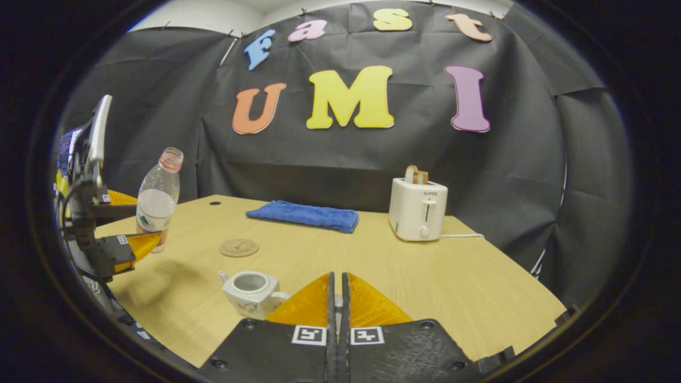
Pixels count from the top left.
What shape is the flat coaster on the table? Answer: Round, like a disc.
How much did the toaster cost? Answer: I can't tell what the toaster cost from a photo.
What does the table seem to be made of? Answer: The table seems to be made of light-coloured wood.
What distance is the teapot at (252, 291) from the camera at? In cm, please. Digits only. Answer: 17.2
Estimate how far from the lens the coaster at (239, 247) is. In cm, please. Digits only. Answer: 38.1
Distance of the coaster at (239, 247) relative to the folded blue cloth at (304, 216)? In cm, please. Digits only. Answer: 24.8
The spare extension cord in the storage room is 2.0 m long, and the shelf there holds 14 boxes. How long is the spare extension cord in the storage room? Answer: The spare extension cord is 2.0 m long.
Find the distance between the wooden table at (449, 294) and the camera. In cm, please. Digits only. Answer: 23.8
